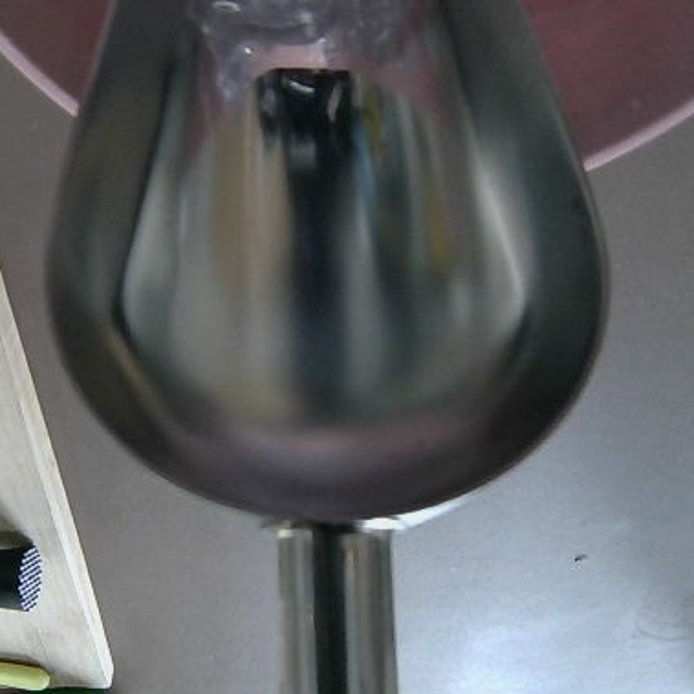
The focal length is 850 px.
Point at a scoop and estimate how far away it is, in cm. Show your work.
Pixel: (326, 277)
Edge pixels: (85, 395), (574, 395)
Span in pixels = 574 - 85 = 489 px
Physical span ≈ 8.2 cm
Depth = focal length × physical span / span in pixels = 850 × 8.2 / 489 = 14.3 cm
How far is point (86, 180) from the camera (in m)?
0.146
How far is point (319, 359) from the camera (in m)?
0.128
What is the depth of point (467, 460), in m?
0.132
